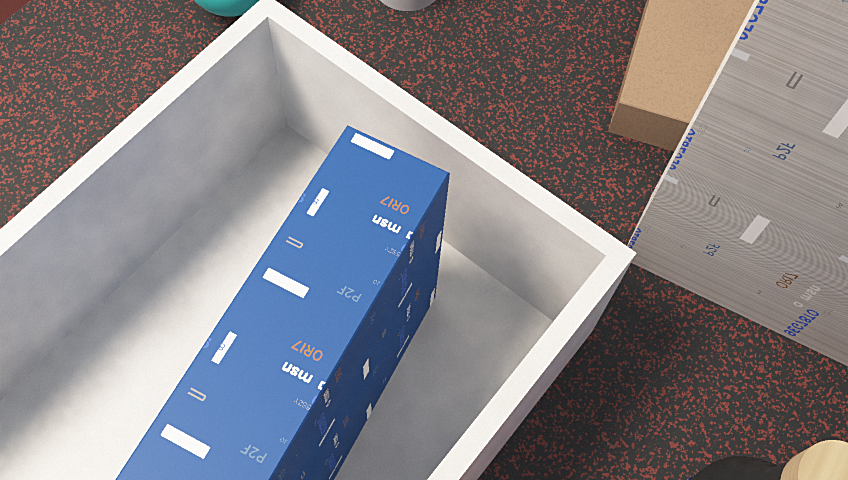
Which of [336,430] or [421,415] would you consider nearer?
[336,430]

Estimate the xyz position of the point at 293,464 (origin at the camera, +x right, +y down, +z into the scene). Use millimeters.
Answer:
(-58, 100, 425)

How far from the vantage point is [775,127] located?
1.478ft

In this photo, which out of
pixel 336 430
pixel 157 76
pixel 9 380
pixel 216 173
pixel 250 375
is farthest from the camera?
pixel 157 76

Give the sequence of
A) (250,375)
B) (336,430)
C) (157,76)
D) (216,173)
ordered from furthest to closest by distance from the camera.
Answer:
1. (157,76)
2. (216,173)
3. (336,430)
4. (250,375)

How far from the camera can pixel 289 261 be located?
437 mm

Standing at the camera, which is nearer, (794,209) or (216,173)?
(794,209)

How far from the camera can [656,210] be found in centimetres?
55.9

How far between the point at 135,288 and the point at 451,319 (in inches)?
7.89

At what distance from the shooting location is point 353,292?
0.432 m

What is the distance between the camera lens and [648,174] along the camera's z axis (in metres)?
0.654

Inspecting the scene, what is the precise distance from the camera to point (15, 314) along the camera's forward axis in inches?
20.74

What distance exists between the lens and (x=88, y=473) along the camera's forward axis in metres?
0.553

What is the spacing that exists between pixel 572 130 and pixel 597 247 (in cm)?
19.0

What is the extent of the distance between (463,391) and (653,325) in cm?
13.0

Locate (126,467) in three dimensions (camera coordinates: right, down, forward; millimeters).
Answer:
(-123, 94, 395)

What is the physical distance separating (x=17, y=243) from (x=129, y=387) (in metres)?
0.127

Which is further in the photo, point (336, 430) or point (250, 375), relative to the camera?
point (336, 430)

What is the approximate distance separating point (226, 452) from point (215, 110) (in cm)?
24.1

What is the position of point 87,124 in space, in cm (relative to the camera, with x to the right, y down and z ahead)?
(-23.1, -7.9, 65.6)

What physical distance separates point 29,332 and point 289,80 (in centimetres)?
21.5

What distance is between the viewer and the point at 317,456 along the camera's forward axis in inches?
18.58

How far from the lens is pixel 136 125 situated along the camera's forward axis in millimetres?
518
